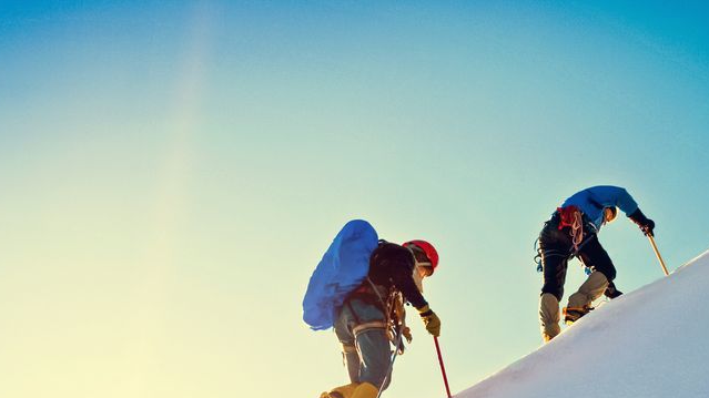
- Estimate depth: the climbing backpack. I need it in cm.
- Approximately 401 cm.
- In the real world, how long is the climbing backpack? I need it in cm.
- Somewhere around 72 cm.
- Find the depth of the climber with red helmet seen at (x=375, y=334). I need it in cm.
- It's 401 cm away.
